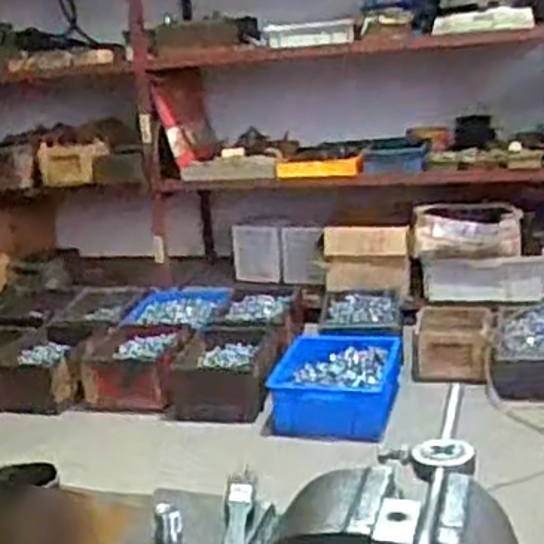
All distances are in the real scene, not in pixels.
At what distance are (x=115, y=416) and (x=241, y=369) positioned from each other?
437 mm

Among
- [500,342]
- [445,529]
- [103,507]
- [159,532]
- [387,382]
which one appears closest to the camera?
[445,529]

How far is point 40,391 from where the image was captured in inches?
109.81

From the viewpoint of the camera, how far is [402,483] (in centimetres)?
68.6

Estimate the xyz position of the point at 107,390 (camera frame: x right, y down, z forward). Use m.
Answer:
(-0.507, 0.367, 2.778)

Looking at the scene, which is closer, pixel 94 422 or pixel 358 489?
pixel 358 489

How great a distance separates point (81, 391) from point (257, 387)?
569 mm

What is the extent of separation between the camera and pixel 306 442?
261.7 centimetres

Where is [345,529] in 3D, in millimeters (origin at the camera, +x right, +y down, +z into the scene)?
(49, 173, 616)

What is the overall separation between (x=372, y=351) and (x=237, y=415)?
0.446 metres

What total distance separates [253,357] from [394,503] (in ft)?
7.184

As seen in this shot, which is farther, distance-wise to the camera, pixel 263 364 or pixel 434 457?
pixel 263 364

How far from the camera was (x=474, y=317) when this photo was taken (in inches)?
114.99

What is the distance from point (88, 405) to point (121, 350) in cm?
20.5

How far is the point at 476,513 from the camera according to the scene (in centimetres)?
62.6

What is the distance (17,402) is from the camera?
2.846 meters

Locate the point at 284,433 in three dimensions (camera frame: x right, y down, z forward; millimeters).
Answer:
(34, 463, 2613)

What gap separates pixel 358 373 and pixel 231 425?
0.392 metres

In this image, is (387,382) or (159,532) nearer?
(159,532)

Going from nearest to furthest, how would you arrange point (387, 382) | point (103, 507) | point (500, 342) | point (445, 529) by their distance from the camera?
point (445, 529)
point (103, 507)
point (387, 382)
point (500, 342)

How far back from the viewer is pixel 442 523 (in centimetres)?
61.3

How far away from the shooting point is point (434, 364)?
2779mm

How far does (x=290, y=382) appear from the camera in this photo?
2.660 m
